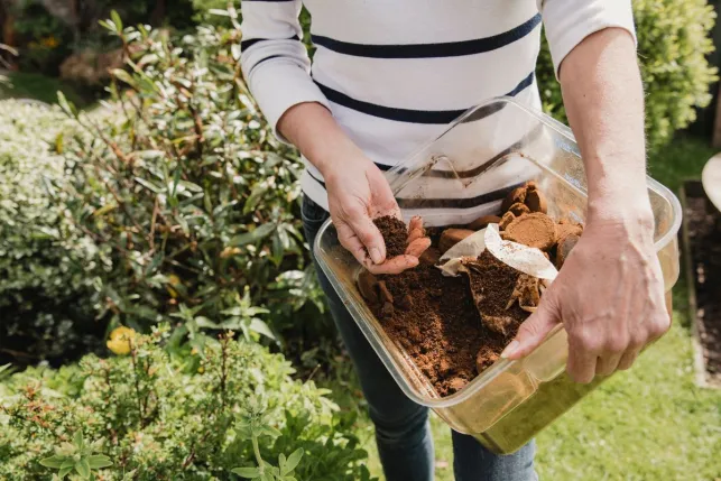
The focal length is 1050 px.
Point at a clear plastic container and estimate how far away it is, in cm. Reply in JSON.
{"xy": [462, 199], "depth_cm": 114.3}
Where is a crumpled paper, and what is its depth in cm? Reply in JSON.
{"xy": [500, 252], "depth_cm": 97.7}
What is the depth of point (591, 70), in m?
0.931
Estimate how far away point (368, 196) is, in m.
1.046
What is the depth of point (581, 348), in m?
0.851
